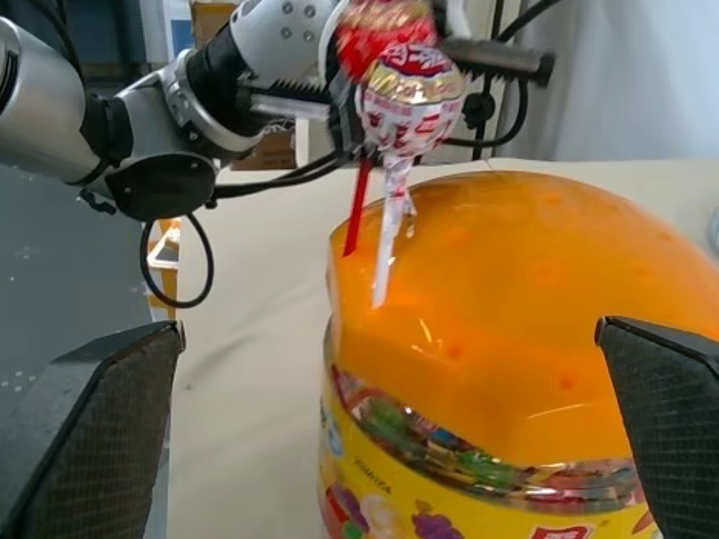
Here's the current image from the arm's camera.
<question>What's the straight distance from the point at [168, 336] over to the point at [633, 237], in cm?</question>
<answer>16.0 cm.</answer>
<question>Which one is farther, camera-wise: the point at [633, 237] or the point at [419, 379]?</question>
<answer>The point at [633, 237].</answer>
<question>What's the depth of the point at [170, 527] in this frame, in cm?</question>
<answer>32.8 cm.</answer>
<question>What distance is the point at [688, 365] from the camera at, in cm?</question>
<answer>7.6 cm.</answer>
